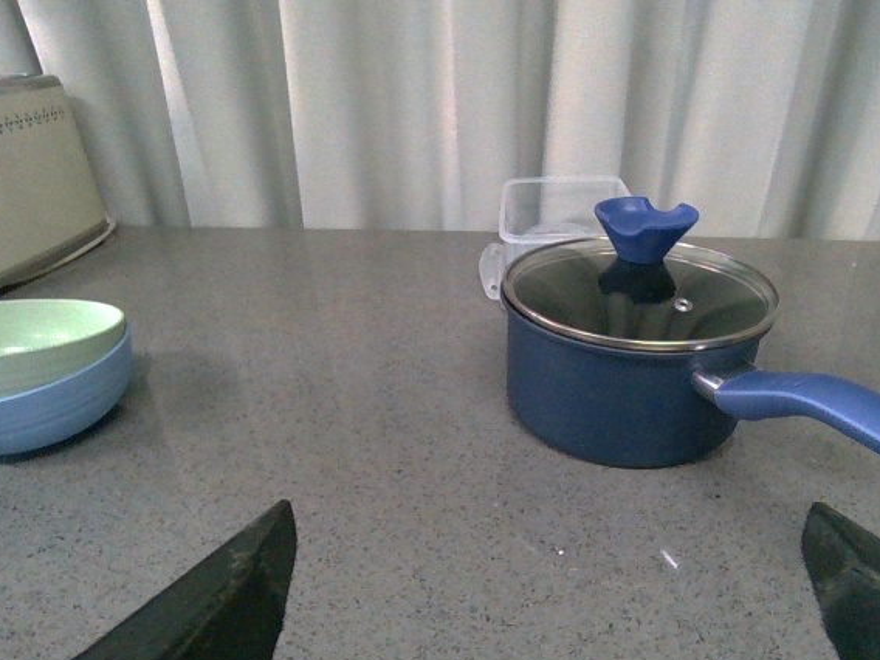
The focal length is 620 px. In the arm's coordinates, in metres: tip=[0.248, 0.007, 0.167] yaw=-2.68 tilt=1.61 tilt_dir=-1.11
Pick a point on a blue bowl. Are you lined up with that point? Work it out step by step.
Blue bowl: at (31, 419)
Where the gripper would land if lowered straight down: below the picture
Offset right in the picture ≈ -0.276 m
Offset up in the picture ≈ 0.223 m
Picture right, in the arm's axes = (cos(yaw), sin(yaw)) = (cos(-2.68), sin(-2.68)) = (-0.895, -0.445)
Picture up, in the arm's axes = (-sin(yaw), cos(yaw)) = (0.445, -0.895)
Move = offset right × picture right + offset up × picture up = -0.276 × (-0.895, -0.445) + 0.223 × (0.445, -0.895) = (0.346, -0.077) m
New position = tip + move = (0.248, 0.007) + (0.346, -0.077) = (0.594, -0.070) m
Length of the move = √(0.346² + (-0.077)²) = 0.354 m
Lined up (within 0.02 m)? 0.354 ≥ 0.02, so no
